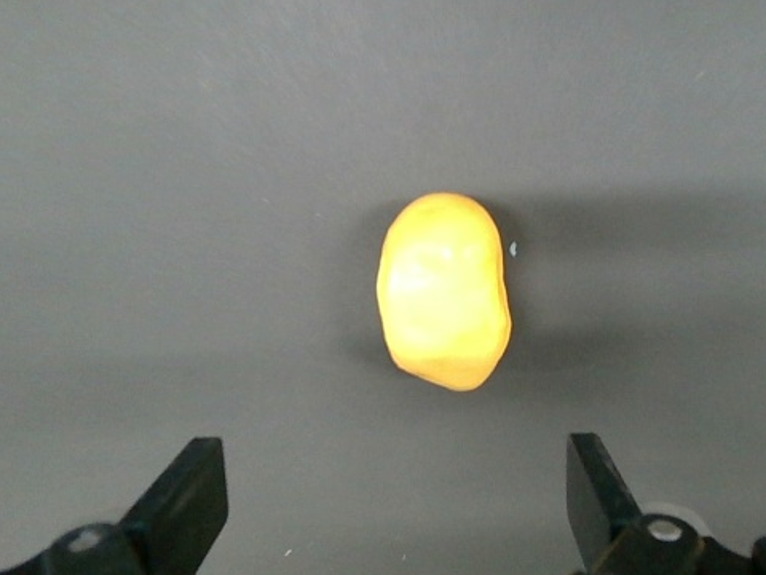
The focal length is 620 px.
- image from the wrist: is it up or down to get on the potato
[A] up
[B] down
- [A] up
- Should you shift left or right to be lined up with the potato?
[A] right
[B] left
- [A] right
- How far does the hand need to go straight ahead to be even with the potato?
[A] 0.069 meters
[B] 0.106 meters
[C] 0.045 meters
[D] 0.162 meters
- [B] 0.106 meters
